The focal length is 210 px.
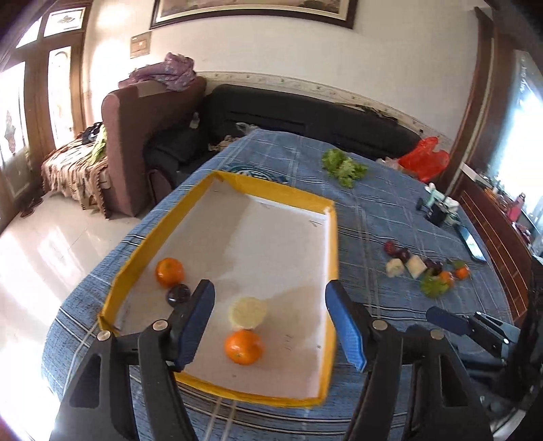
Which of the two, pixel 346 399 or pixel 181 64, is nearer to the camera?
pixel 346 399

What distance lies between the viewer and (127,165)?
3.463 ft

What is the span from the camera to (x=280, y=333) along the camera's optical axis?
0.690ft

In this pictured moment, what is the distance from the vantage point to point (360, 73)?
123.1 centimetres

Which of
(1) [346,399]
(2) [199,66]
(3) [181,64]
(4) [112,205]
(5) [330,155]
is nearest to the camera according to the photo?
(1) [346,399]

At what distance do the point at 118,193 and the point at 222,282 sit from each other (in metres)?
1.408

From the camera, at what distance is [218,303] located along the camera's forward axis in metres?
0.226

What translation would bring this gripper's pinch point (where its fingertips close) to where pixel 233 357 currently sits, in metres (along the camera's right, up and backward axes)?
(-0.034, -0.085, -0.035)

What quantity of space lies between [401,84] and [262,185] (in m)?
1.777

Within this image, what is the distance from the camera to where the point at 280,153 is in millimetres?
570

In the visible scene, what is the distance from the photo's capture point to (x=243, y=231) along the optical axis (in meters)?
0.323

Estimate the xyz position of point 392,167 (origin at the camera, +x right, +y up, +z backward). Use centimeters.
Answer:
(76.5, 38.5, -111.3)

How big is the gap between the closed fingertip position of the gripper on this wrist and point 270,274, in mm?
142

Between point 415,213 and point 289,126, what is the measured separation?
1.206 metres

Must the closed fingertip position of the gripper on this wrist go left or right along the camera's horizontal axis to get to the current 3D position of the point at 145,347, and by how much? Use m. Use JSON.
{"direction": "left", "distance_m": 0.046}

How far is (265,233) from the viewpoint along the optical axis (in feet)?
1.072

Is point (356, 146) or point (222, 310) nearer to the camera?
point (222, 310)

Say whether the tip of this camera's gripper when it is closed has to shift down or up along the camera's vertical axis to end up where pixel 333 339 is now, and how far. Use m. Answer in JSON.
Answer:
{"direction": "down", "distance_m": 0.071}

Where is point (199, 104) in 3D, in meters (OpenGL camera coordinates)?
(-0.590, 1.018, -1.434)

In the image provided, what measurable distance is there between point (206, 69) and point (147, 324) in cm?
204.1

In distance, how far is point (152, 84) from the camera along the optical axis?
92.5 centimetres

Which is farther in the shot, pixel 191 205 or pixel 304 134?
pixel 304 134

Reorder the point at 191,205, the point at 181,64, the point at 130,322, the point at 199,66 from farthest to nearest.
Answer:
1. the point at 199,66
2. the point at 181,64
3. the point at 191,205
4. the point at 130,322

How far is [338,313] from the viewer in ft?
0.278

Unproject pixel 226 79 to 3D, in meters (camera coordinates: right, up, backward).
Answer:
(-0.390, 1.306, -1.469)

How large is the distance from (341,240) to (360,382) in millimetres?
235

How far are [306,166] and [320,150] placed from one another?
0.540 feet
